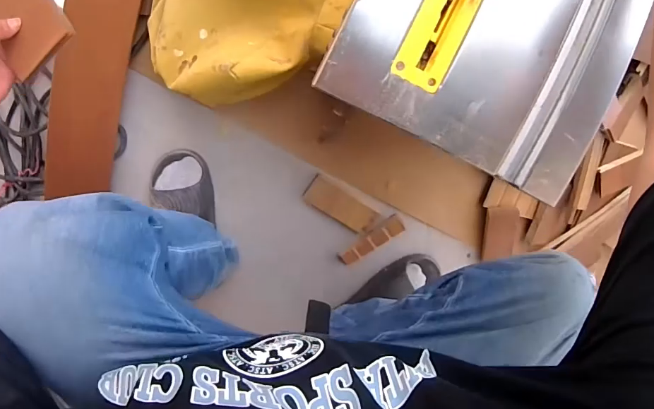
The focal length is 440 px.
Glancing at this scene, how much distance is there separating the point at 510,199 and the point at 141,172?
658 millimetres

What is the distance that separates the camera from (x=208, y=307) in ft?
2.712

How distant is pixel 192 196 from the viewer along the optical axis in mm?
694

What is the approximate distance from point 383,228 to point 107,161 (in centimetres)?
48.4

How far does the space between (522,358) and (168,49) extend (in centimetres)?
58.2

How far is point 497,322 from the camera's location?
0.445 m

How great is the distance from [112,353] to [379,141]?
507mm

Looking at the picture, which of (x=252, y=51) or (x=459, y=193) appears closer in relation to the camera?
(x=252, y=51)

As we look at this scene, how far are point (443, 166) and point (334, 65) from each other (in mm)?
391

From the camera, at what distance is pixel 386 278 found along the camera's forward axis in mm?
798

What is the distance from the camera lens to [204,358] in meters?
0.323

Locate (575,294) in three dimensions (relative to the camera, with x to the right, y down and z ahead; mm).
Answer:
(272, 107, 420)

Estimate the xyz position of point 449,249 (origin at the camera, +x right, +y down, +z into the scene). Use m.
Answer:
(0.229, 0.087, 0.797)

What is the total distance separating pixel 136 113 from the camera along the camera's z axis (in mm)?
683

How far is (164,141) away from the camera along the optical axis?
0.703 metres

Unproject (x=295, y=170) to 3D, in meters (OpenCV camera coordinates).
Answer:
(-0.051, -0.056, 0.720)

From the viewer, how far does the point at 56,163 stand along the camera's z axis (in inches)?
24.80

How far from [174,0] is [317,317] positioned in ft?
1.459

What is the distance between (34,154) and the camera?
68.2 centimetres
